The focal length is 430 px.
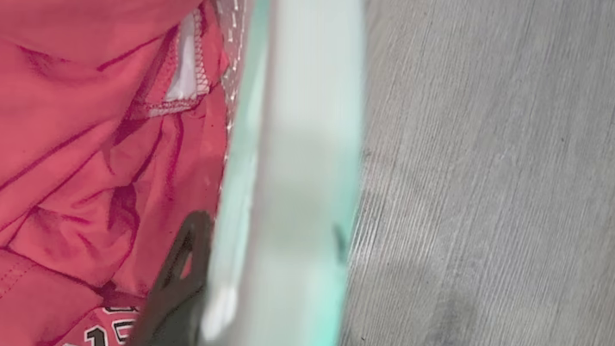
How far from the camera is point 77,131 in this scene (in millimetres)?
147

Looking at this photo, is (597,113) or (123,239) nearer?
(123,239)

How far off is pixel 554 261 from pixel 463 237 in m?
0.09

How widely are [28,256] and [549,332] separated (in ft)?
1.45

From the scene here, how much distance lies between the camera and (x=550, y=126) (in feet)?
1.37

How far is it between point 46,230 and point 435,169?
1.051 ft

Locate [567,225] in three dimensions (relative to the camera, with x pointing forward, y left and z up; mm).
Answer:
(429, -227, -46)

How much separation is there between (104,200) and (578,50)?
424mm

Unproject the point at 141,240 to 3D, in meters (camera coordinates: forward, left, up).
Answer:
(0.181, 0.073, -0.031)

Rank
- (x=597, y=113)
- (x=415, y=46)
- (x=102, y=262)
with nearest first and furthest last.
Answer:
(x=102, y=262), (x=415, y=46), (x=597, y=113)

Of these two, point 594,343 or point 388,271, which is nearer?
point 388,271

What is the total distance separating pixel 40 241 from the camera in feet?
0.55

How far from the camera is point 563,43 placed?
416mm

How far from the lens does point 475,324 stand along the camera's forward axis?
42.0cm

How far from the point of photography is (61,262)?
168mm

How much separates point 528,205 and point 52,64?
0.41 m

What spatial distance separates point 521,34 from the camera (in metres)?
0.41

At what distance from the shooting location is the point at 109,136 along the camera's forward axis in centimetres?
15.9

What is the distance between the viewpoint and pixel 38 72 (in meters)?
0.14

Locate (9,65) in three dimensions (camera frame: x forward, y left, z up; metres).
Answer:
(0.131, 0.104, 0.038)

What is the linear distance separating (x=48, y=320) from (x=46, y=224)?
1.59 inches

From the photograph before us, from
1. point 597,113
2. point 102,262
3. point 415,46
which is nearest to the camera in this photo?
point 102,262
